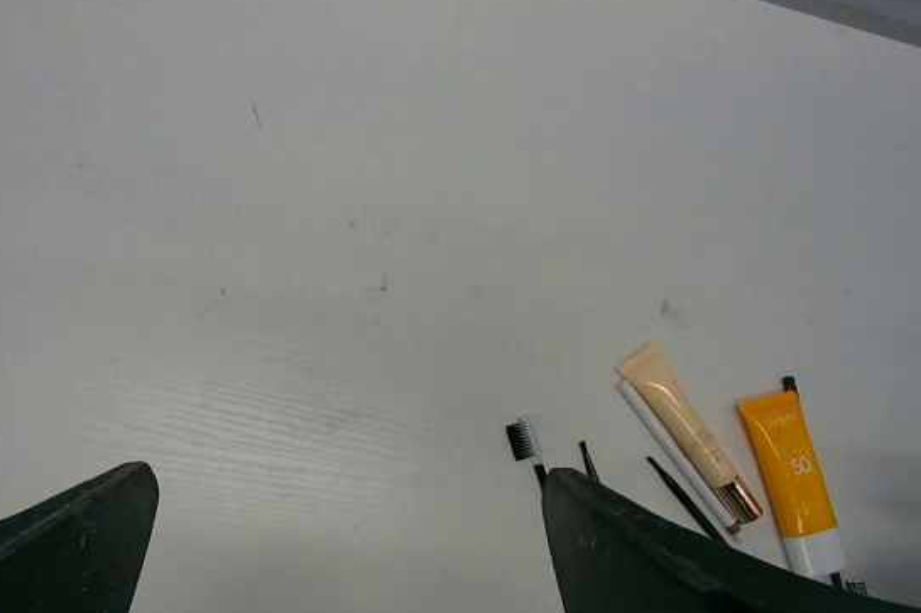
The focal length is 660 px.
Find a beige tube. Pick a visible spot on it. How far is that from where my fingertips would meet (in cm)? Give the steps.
Where the fingertips would meet: pixel (349, 479), depth ≈ 14.9 cm
Beige tube: pixel (644, 368), depth ≈ 41.7 cm
Forward = object depth − fingertip depth = 41.7 − 14.9 = 26.8 cm
Right of the fingertips ≈ 17.7 cm
Down from the fingertips ≈ -3.9 cm
Straight-line distance = √(forward² + right² + down²) = √(26.8² + 17.7² + (-3.9)²) = 32.4 cm
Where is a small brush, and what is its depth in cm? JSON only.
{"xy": [521, 436], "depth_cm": 40.1}
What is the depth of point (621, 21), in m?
0.46
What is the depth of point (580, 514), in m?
0.12
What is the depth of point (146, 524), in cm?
14.5
